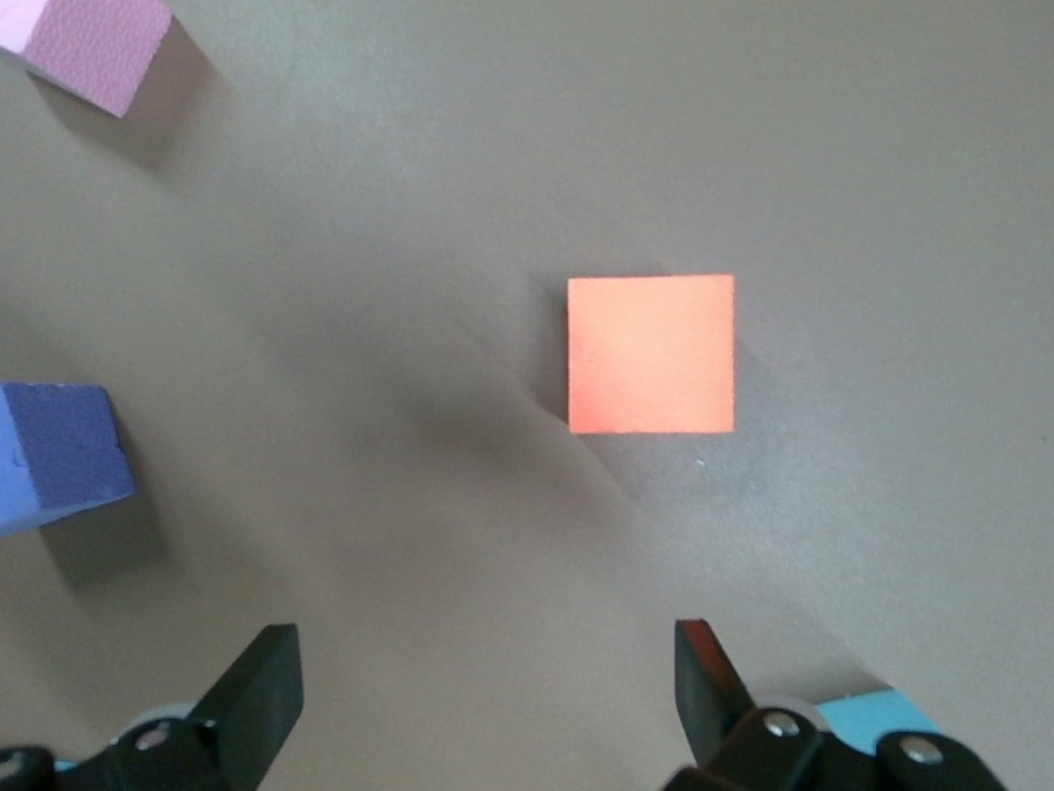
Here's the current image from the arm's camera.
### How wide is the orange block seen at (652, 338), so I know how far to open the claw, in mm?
The physical width of the orange block seen at (652, 338) comes out to 61 mm.

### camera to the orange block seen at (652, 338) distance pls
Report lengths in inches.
Seen from the camera, the orange block seen at (652, 338) lies at a depth of 9.4 in.

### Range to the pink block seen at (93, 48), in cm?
The pink block seen at (93, 48) has a depth from the camera of 29.3 cm.

